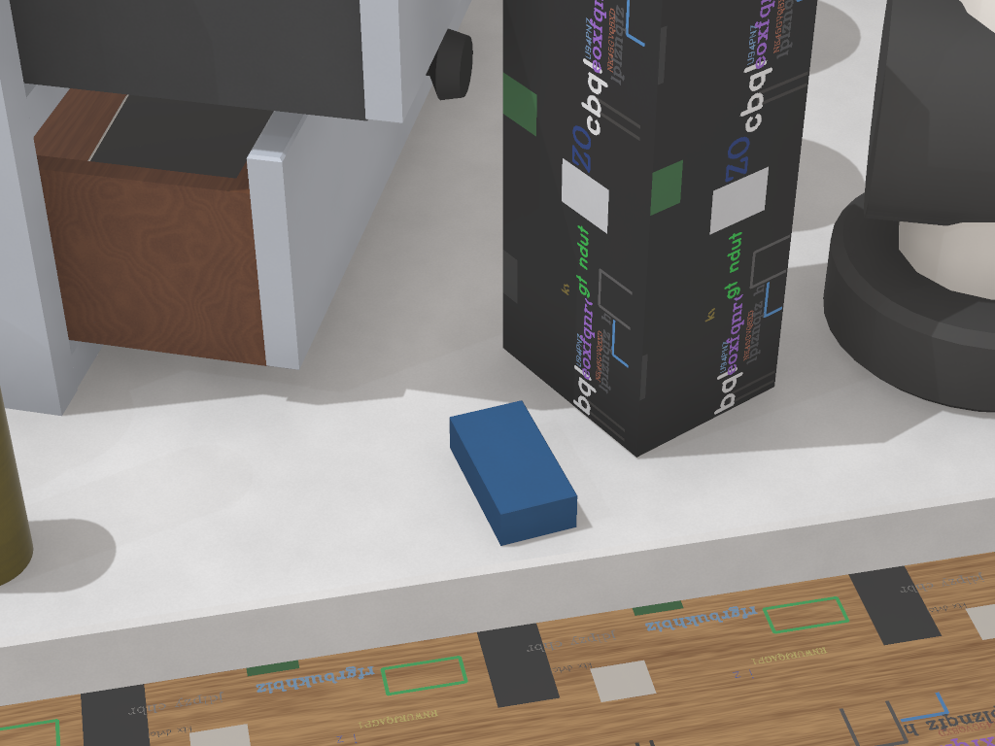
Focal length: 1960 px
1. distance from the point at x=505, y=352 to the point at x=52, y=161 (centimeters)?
18
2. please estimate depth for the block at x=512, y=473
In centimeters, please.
65
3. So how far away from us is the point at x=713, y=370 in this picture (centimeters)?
67
